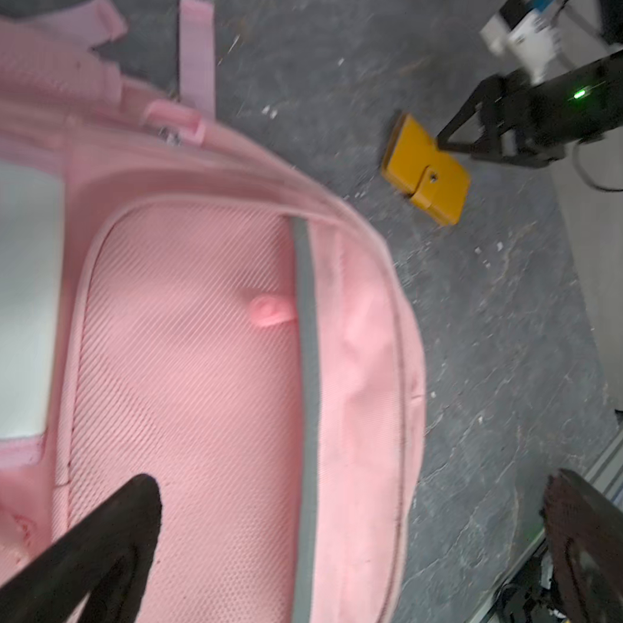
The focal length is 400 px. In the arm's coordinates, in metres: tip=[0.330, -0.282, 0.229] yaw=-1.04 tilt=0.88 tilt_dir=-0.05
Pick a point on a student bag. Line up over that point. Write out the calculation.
Student bag: pixel (187, 368)
Going straight down, the gripper lands at: (205, 436)
Offset right in the image ≈ -0.012 m
Offset up in the image ≈ 0.031 m
Image right, in the arm's axes = (cos(yaw), sin(yaw)) = (cos(-1.04), sin(-1.04)) = (0.506, -0.862)
Image up, in the arm's axes = (-sin(yaw), cos(yaw)) = (0.862, 0.506)
Move = offset right * image right + offset up * image up = -0.012 * (0.506, -0.862) + 0.031 * (0.862, 0.506) = (0.021, 0.026) m
Goal = tip + move = (0.330, -0.282) + (0.021, 0.026) = (0.351, -0.256) m
Distance to move = sqrt(0.021^2 + 0.026^2) = 0.033 m
Lined up before the move (within 0.02 m)? 0.033 >= 0.02, so no
